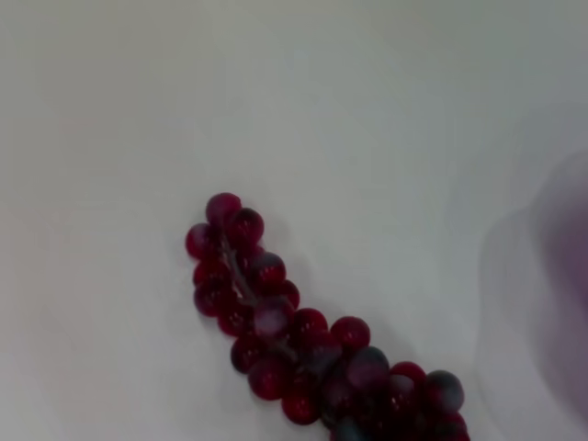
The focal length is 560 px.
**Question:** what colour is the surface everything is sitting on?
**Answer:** It's a pale greyish white.

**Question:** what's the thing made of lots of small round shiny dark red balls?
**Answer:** It's a bunch of grapes, possibly artificial.

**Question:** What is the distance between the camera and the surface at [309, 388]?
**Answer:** 0.223 meters

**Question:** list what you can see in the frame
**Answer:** bunch of grapes, pale surface, blurry purplish object at right edge

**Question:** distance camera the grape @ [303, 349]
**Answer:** 0.222 meters

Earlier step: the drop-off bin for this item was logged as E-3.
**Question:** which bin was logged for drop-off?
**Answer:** The drop-off bin was logged as E-3.

